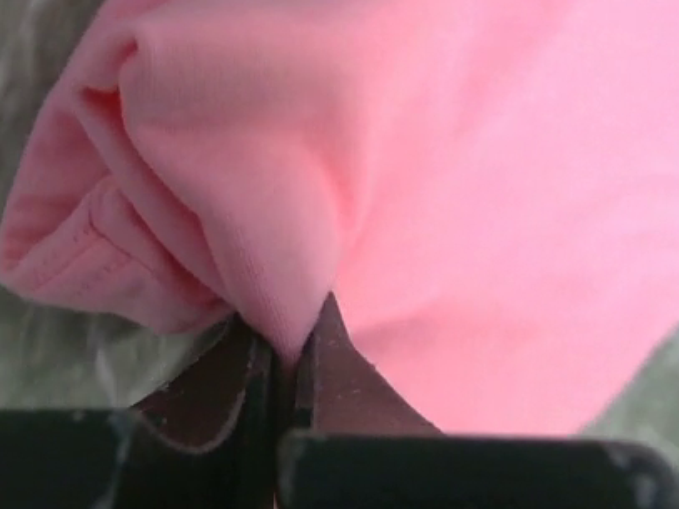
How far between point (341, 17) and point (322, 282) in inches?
1.99

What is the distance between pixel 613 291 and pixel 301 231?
0.175 meters

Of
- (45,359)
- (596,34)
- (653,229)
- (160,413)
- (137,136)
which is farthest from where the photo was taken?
(653,229)

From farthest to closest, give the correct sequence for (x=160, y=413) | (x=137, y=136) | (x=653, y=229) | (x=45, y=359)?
(x=653, y=229) → (x=45, y=359) → (x=137, y=136) → (x=160, y=413)

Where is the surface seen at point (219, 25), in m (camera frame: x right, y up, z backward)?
(-0.021, 0.040, -0.111)

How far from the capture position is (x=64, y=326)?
136 millimetres

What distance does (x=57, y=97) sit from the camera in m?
0.110

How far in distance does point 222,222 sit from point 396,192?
56 millimetres

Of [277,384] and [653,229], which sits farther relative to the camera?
[653,229]

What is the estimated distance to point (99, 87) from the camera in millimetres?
111

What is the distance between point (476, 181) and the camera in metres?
0.181

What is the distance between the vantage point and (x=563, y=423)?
0.889ft

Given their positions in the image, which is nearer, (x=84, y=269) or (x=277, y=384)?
(x=277, y=384)

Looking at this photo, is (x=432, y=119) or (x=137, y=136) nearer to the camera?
(x=137, y=136)

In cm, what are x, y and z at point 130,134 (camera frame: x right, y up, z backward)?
(-3.6, 2.1, -11.2)

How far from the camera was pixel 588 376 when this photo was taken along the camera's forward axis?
0.883 feet

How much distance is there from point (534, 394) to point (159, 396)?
193 millimetres

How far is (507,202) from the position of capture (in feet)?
0.636

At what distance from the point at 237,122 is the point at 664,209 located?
7.74 inches

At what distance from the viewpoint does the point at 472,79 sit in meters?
0.161

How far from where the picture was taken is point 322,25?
0.119 meters

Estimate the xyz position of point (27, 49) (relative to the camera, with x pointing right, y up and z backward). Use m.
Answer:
(-0.053, 0.035, -0.108)

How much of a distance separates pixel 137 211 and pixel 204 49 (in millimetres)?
31
